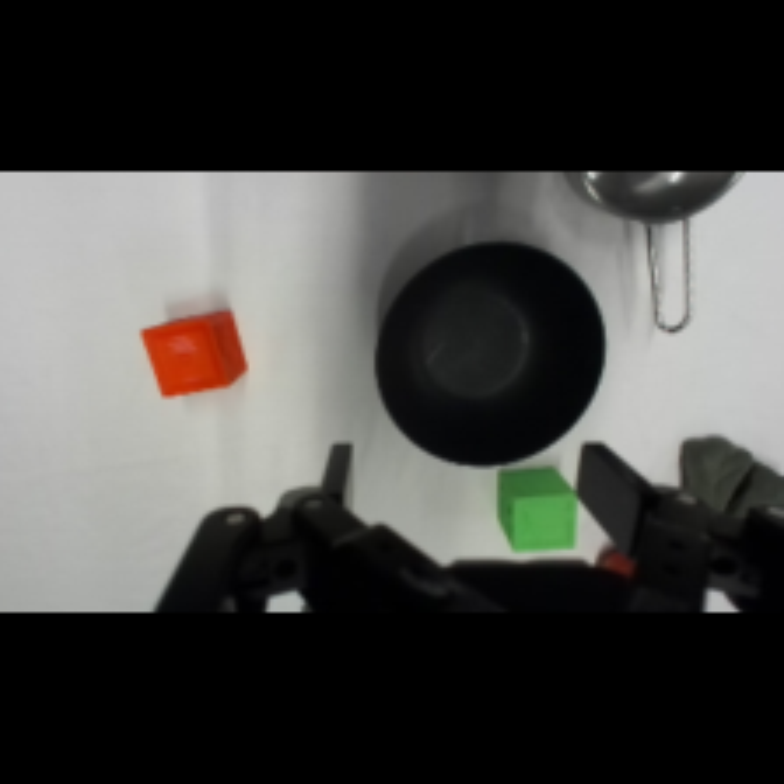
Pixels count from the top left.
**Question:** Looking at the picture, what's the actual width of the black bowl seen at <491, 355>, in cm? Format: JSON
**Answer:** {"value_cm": 17.4}

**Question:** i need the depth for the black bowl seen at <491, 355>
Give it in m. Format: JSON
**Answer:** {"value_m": 0.380}

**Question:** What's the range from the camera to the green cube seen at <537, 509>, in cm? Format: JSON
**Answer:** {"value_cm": 37.4}

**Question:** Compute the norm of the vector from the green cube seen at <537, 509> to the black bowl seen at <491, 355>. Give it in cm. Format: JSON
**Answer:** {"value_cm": 14.3}

